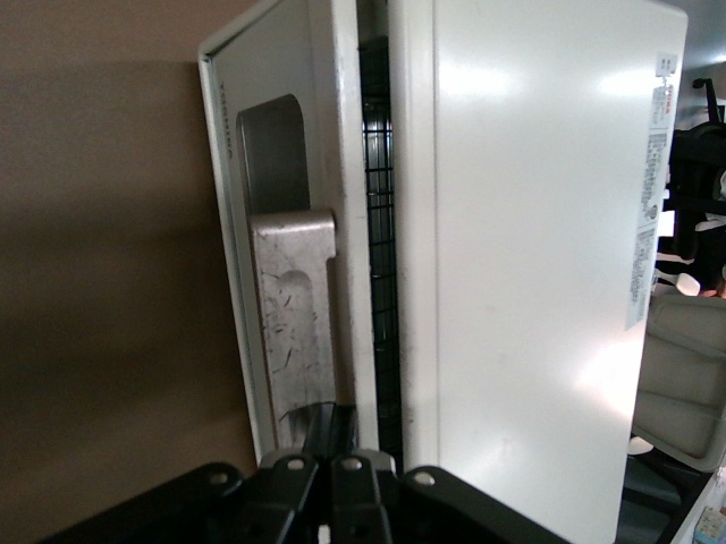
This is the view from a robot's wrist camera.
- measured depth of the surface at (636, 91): 21.0 centimetres
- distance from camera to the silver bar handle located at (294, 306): 13.4 centimetres
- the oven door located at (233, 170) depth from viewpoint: 24.9 centimetres
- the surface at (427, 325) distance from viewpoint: 15.2 centimetres
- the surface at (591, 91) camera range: 18.6 centimetres
